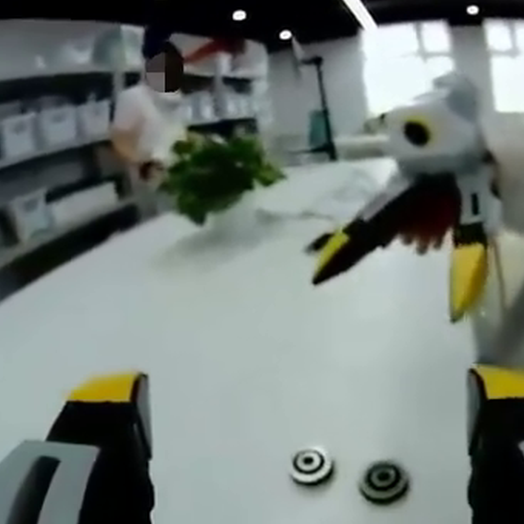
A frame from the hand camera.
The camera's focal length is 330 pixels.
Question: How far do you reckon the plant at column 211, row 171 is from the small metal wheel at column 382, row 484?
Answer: About 779 mm, straight-line.

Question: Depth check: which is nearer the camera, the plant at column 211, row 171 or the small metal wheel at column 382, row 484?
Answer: The small metal wheel is the nearer one.

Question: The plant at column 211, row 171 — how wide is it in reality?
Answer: Somewhere near 282 mm.

